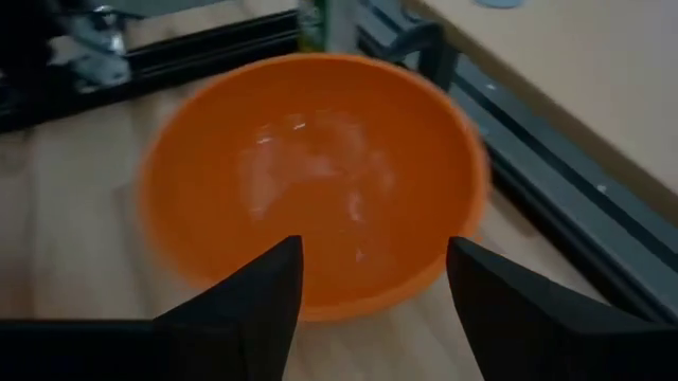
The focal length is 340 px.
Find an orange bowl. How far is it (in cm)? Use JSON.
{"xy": [307, 181], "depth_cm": 29.7}
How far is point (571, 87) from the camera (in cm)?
36.4
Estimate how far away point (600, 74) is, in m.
0.38
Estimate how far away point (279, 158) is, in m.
0.30
